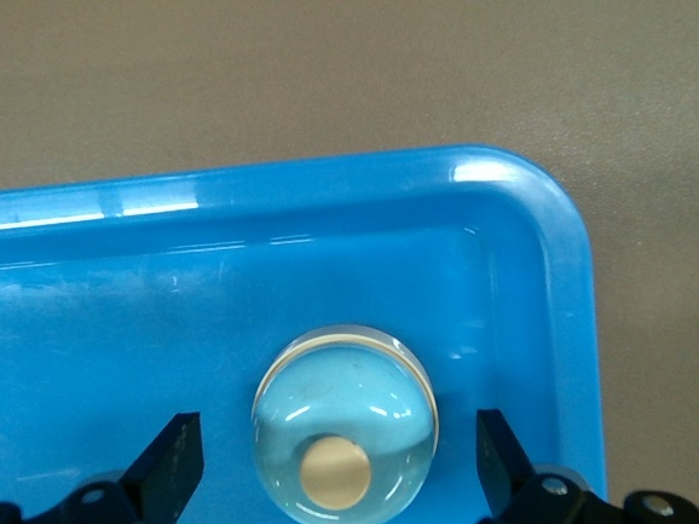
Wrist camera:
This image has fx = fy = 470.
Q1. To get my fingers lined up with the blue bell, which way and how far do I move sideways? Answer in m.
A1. 0.003 m to the right.

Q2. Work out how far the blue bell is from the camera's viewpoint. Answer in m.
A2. 0.133 m.

